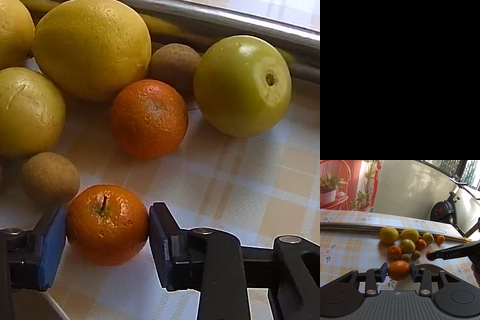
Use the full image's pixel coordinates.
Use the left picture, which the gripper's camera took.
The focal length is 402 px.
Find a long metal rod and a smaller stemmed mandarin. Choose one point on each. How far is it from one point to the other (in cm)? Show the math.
Long metal rod: pixel (233, 21), depth ≈ 20.1 cm
Smaller stemmed mandarin: pixel (106, 222), depth ≈ 12.8 cm
Difference in the image plane ≈ 10.8 cm
Depth difference = 20.1 - 12.8 = 7.3 cm
Total distance = sqrt(difference in the image plane^2 + depth difference^2) = sqrt(10.8^2 + 7.3^2) = 13.0 cm
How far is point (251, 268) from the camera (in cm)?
8.6
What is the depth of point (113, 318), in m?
0.159
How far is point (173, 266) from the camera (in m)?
0.095
